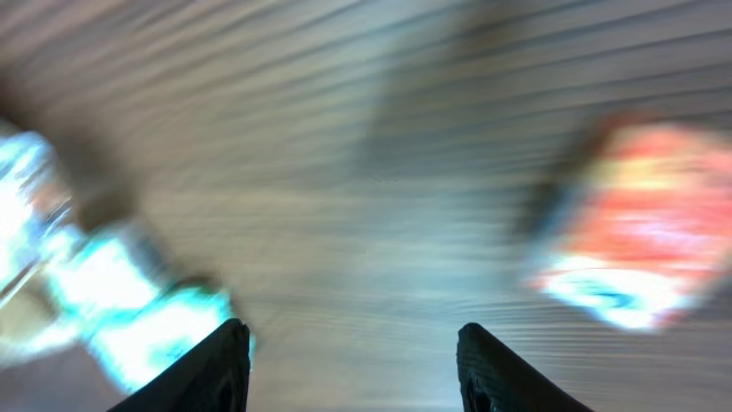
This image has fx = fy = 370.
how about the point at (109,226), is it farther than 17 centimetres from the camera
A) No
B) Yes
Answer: B
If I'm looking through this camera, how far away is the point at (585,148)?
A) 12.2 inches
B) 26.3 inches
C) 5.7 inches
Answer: C
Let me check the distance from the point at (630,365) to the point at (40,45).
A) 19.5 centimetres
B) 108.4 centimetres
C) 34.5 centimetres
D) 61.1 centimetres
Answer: C
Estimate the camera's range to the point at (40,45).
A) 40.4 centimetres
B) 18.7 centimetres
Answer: B
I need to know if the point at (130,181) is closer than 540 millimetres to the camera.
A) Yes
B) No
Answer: A
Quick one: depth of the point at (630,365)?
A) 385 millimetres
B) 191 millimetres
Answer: B
